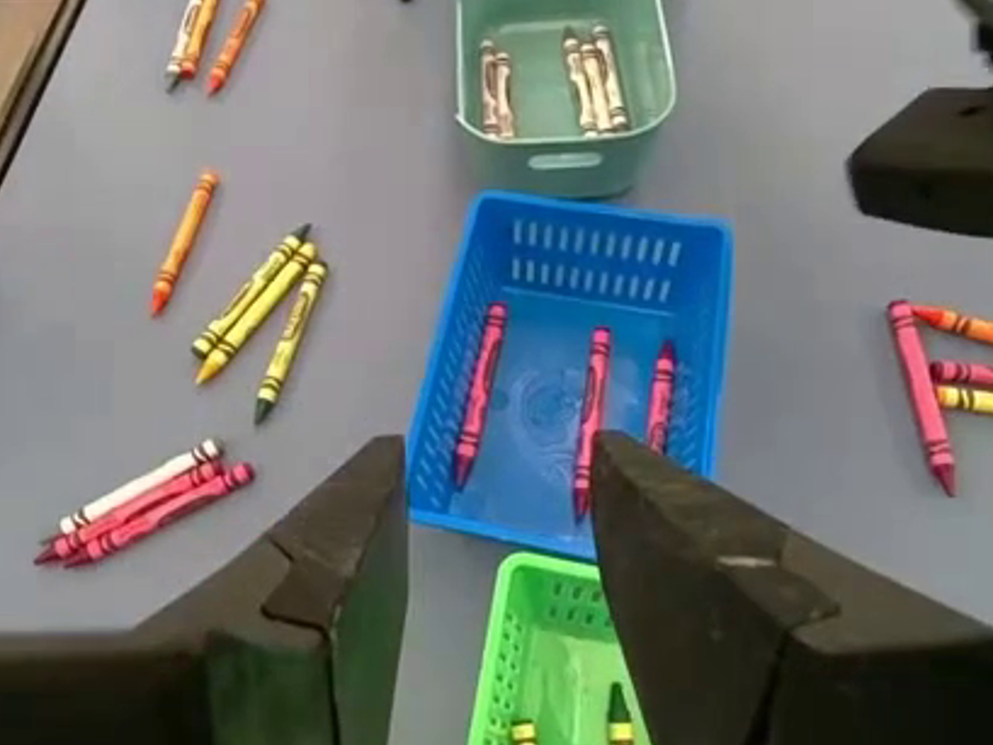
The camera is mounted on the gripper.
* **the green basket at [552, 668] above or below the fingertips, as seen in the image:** Below.
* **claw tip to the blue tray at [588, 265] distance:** 272 millimetres.
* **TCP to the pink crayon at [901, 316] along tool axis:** 242 millimetres.
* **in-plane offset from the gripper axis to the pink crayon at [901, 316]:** Right 208 millimetres / down 57 millimetres.
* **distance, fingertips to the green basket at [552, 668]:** 232 millimetres.
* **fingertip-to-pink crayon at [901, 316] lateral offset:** Right 208 millimetres.
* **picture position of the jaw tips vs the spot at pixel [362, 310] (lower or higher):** Lower.
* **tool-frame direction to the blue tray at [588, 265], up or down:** Down.
